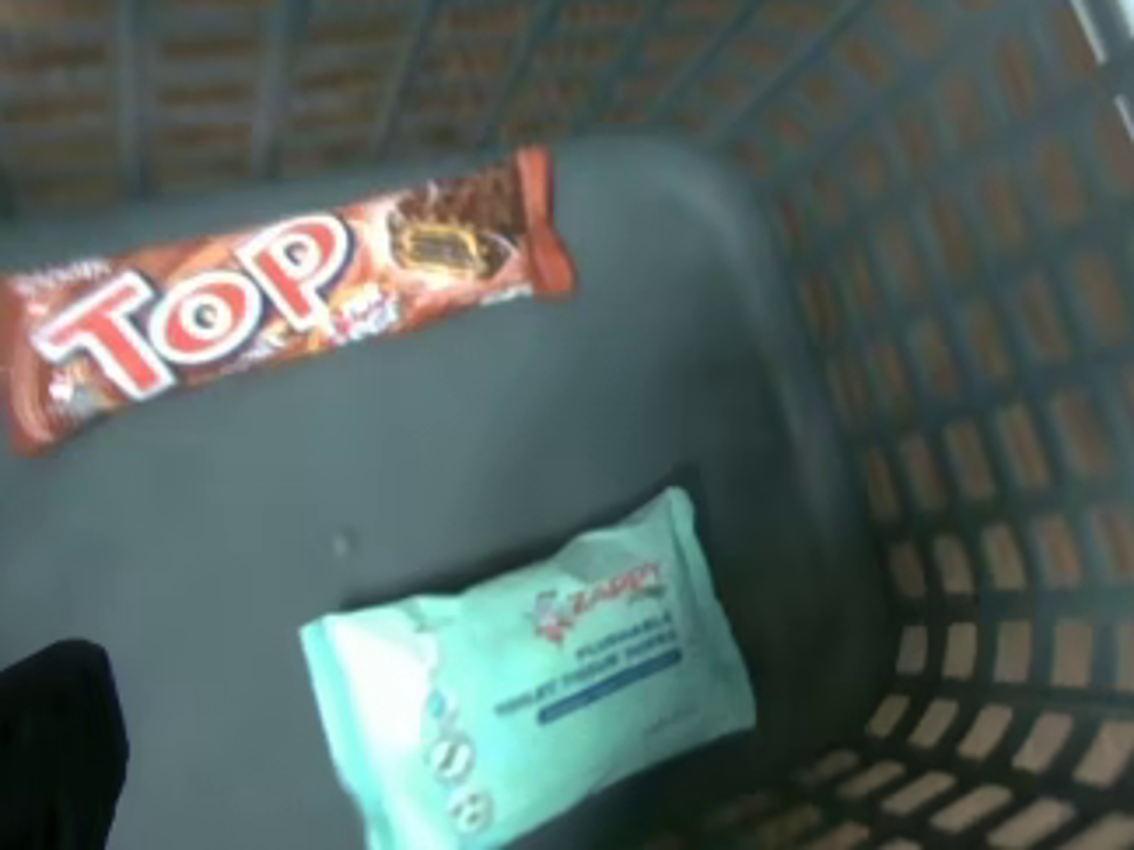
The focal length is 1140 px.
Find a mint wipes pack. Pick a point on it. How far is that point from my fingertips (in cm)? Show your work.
Where the fingertips would meet: pixel (640, 707), depth ≈ 9.5 cm
Mint wipes pack: pixel (516, 690), depth ≈ 33.0 cm
Ahead = object depth - fingertip depth = 33.0 - 9.5 = 23.5 cm
Right of the fingertips ≈ -3.8 cm
Down from the fingertips ≈ 7.8 cm
Distance = sqrt(ahead^2 + right^2 + down^2) = sqrt(23.5^2 + (-3.8)^2 + 7.8^2) = 25.1 cm
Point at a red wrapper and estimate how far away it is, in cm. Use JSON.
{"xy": [120, 327], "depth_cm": 32.3}
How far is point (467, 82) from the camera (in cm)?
34.0
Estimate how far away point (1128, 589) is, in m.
0.32
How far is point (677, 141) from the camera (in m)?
0.42
